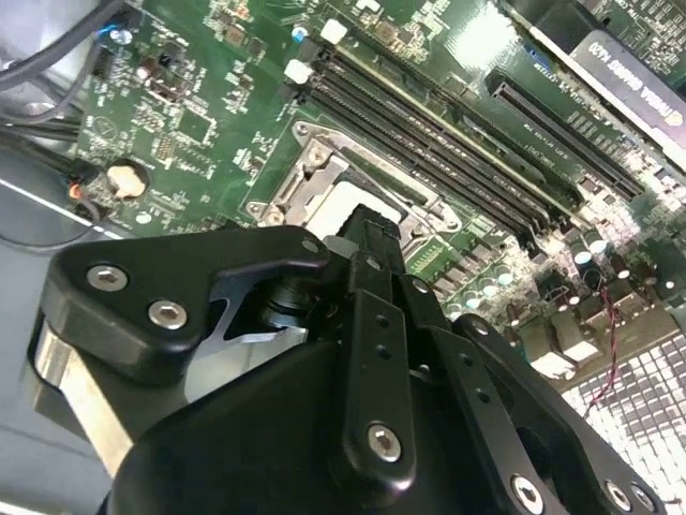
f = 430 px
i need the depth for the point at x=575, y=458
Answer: 8.6 centimeters
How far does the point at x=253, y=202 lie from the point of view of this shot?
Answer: 23.6 centimeters
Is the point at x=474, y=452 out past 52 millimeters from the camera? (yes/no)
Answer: yes
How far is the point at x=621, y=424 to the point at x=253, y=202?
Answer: 26.1 centimeters
